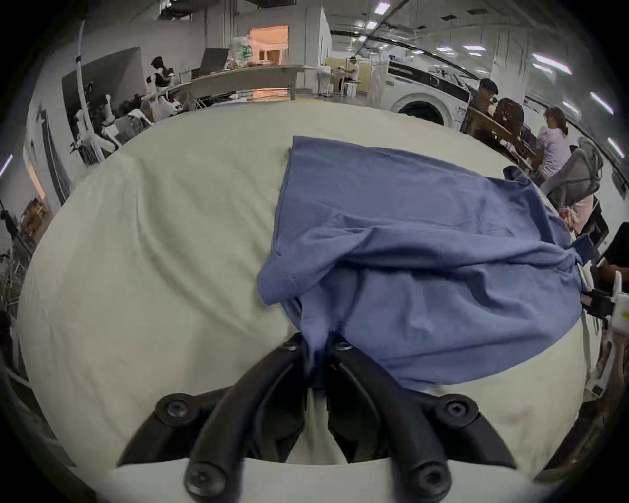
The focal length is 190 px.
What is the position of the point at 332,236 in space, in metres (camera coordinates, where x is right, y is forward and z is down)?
(0.012, 0.125, -0.010)

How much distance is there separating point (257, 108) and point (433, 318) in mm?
684

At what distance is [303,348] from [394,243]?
0.286ft

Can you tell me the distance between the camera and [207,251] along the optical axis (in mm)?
123

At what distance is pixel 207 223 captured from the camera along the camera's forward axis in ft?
0.46

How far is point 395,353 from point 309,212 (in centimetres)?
12.0

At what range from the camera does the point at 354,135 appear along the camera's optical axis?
295 mm

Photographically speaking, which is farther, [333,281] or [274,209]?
[274,209]

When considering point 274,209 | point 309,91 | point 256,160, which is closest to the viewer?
point 274,209

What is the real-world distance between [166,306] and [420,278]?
0.18m

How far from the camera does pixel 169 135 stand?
33.9 cm

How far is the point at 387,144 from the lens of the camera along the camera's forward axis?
11.14 inches

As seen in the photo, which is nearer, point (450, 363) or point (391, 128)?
point (450, 363)

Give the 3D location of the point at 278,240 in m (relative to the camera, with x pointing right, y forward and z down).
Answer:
(-0.026, 0.131, -0.008)

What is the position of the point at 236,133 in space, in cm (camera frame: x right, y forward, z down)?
(-14.6, 28.4, -22.2)

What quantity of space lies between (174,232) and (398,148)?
1.146ft

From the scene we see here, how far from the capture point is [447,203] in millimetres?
172

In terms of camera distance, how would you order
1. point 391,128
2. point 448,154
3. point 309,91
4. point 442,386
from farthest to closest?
point 309,91 → point 391,128 → point 448,154 → point 442,386

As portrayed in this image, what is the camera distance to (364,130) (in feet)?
1.08

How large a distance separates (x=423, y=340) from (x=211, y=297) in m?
0.14

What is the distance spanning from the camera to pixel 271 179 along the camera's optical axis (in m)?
0.18

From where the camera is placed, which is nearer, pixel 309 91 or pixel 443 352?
pixel 443 352

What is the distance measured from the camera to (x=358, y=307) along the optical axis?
0.11 meters
